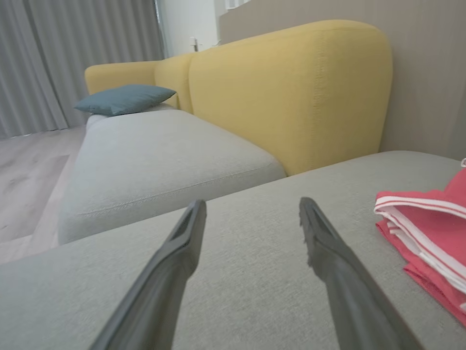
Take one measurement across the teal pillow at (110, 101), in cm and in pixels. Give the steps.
True span ≈ 65.7 cm
Endpoints: (74, 107), (175, 92)
Span in pixels = √((175 - 74)² + (107 - 92)²) = 102 px
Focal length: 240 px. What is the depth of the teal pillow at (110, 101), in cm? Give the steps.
Distance from the camera = focal length · true span / span in pixels = 240 · 65.7 / 102 = 154.6 cm
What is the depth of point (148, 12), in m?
2.96
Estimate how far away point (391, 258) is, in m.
0.25
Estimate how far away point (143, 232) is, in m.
0.34
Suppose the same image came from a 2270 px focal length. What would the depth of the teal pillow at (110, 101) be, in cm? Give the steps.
Distance from the camera = focal length · true span / span in pixels = 2270 · 65.7 / 102 = 1462.1 cm
